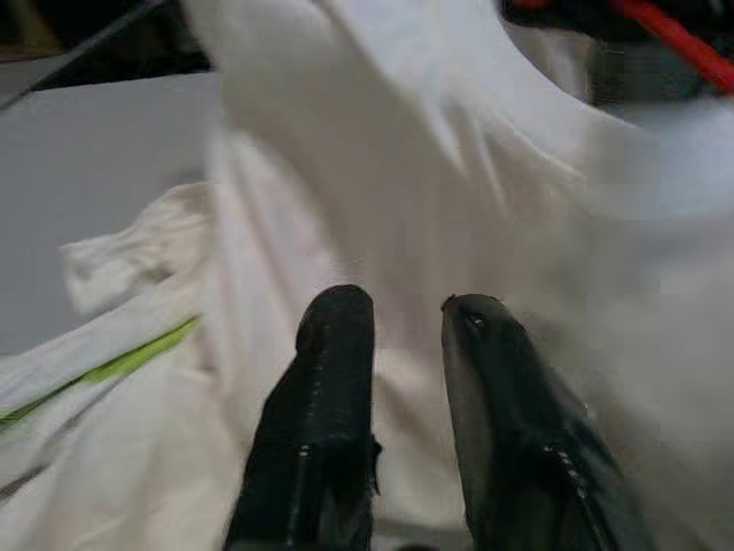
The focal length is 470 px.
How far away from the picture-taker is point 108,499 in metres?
0.178

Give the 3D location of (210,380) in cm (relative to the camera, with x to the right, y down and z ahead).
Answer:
(-7.3, 4.5, 20.7)

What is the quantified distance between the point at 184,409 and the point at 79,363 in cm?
6.2

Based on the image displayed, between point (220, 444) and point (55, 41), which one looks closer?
point (220, 444)

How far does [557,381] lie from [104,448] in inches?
7.38

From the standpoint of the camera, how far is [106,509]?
0.579 feet

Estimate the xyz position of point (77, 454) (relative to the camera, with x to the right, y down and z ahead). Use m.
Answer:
(-0.118, 0.069, 0.184)

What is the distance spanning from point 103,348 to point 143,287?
8.4 cm

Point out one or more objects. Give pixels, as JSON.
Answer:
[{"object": "white cloth", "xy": [459, 172]}]

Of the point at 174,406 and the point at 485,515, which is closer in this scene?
the point at 485,515

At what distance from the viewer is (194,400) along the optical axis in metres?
0.202

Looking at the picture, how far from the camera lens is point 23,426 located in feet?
0.656

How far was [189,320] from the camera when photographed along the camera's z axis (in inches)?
9.08

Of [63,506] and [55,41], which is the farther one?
[55,41]

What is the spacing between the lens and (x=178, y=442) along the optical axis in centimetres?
18.9

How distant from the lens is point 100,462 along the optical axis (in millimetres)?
184

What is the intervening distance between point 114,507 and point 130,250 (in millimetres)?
190

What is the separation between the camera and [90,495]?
0.177 metres
